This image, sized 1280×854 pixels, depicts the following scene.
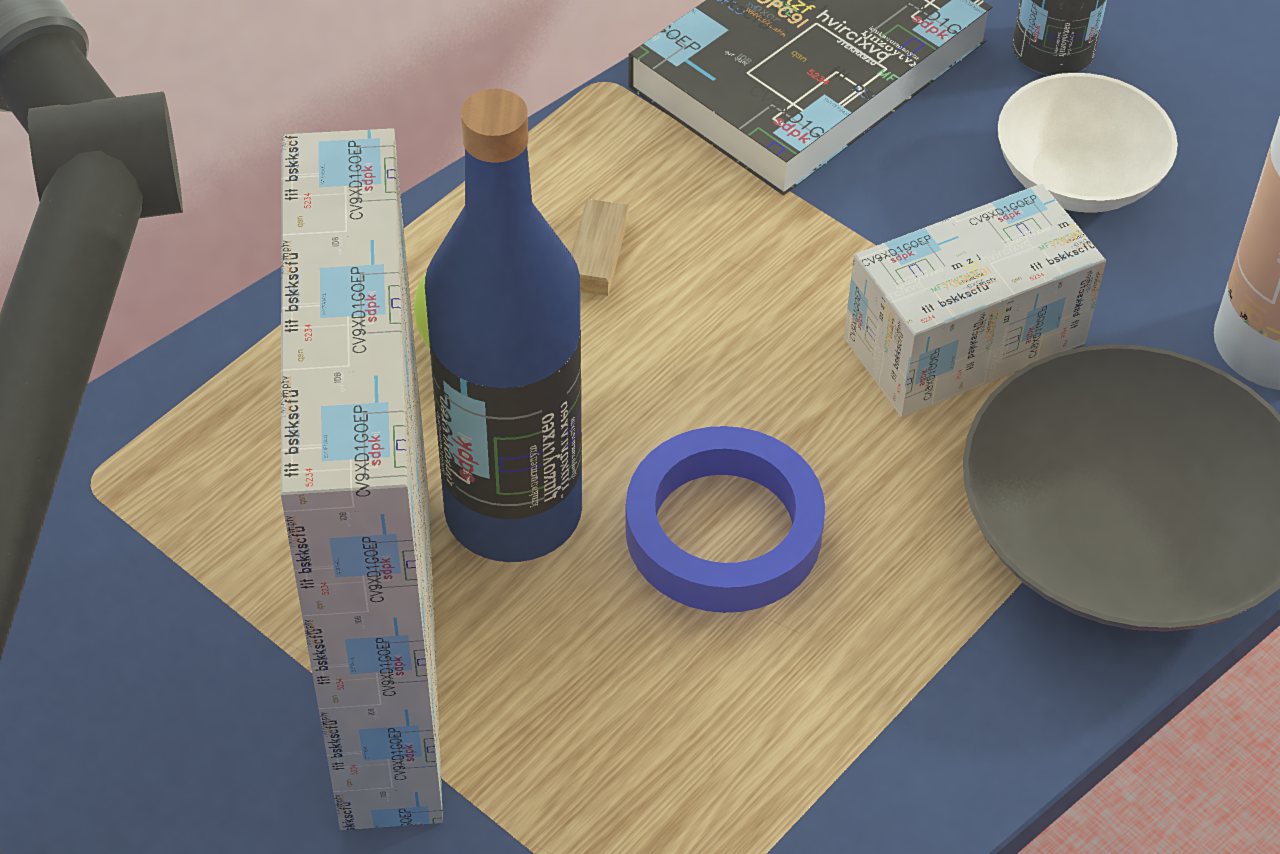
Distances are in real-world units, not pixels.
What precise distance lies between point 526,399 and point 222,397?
25.2 cm

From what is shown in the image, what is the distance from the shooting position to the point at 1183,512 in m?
1.314

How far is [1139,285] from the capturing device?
1422 millimetres

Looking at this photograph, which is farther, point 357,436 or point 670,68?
point 670,68

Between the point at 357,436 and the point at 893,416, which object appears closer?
the point at 357,436

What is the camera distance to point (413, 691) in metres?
1.095

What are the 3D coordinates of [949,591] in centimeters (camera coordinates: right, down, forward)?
(16.6, 8.8, 128.5)

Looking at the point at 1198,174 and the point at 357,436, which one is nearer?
the point at 357,436

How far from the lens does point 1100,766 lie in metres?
1.228

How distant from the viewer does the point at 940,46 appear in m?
1.503

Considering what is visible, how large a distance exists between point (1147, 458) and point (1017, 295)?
119 millimetres

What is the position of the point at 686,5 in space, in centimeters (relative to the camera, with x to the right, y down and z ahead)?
(4.1, -36.7, 208.7)

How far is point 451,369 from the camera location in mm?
1178

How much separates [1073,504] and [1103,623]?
0.103 metres

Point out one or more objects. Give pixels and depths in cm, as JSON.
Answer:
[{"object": "bottle", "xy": [505, 351], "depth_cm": 115.3}]

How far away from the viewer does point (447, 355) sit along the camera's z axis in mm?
1172

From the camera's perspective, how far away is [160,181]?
1141 mm

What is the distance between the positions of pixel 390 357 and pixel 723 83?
0.525 meters
